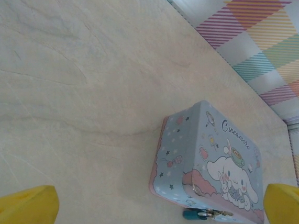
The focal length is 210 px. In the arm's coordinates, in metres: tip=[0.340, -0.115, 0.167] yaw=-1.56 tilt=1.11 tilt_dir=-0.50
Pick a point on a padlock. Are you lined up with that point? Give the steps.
Padlock: pixel (192, 214)
Spot straight below the gripper: (48, 205)
Offset right in the image ≈ 0.186 m
Offset up in the image ≈ -0.009 m
Image right, in the arm's axes = (cos(yaw), sin(yaw)) = (cos(-1.56), sin(-1.56)) = (0.011, -1.000)
Image up, in the arm's axes = (-sin(yaw), cos(yaw)) = (1.000, 0.011)
Move = offset right × image right + offset up × image up = 0.186 × (0.011, -1.000) + (-0.009) × (1.000, 0.011) = (-0.007, -0.186) m
New position = tip + move = (0.340, -0.115) + (-0.007, -0.186) = (0.333, -0.301) m
Distance to move = √((-0.007)² + (-0.186)²) = 0.186 m
Lined up (within 0.02 m)? 0.186 ≥ 0.02, so no
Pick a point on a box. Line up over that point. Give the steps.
Box: pixel (214, 164)
Spot straight below the gripper: (48, 205)
Offset right in the image ≈ 0.160 m
Offset up in the image ≈ 0.047 m
Image right, in the arm's axes = (cos(yaw), sin(yaw)) = (cos(-1.56), sin(-1.56)) = (0.011, -1.000)
Image up, in the arm's axes = (-sin(yaw), cos(yaw)) = (1.000, 0.011)
Move = offset right × image right + offset up × image up = 0.160 × (0.011, -1.000) + 0.047 × (1.000, 0.011) = (0.049, -0.159) m
New position = tip + move = (0.340, -0.115) + (0.049, -0.159) = (0.389, -0.274) m
Distance to move = √(0.049² + (-0.159)²) = 0.166 m
Lined up before moving (within 0.02 m)? 0.166 ≥ 0.02, so no
